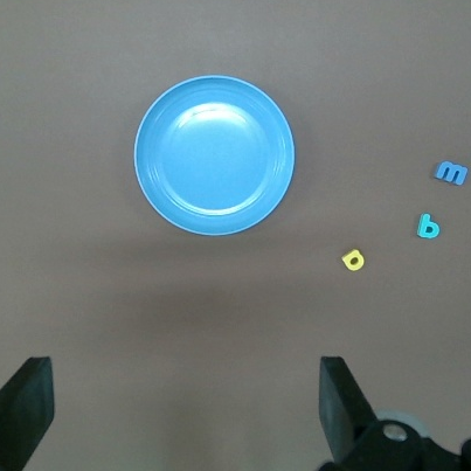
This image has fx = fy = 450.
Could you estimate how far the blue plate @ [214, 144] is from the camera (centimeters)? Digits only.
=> 57.3
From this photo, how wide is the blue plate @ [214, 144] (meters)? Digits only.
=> 0.196
